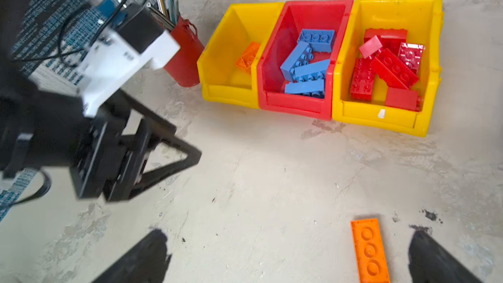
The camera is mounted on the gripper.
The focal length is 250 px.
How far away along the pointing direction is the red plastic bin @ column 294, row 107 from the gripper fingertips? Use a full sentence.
Only counting the approach direction, the red plastic bin @ column 294, row 107 is forward of the fingertip plane by 28 cm.
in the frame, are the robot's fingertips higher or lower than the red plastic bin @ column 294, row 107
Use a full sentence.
In the frame, the robot's fingertips appear lower than the red plastic bin @ column 294, row 107.
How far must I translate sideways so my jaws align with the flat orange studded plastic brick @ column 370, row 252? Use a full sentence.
The arm's lateral step to align the jaws with the flat orange studded plastic brick @ column 370, row 252 is 10 cm to the right.
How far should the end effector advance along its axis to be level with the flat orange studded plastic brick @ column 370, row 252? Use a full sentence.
Along the gripper's pointing direction, the flat orange studded plastic brick @ column 370, row 252 lies ahead of the fingertips by 12 cm.
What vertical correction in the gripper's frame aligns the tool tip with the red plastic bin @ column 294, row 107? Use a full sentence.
In the gripper's own frame, the vertical correction needed to align with the red plastic bin @ column 294, row 107 is 8 cm down.
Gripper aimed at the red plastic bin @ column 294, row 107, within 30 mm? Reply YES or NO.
NO
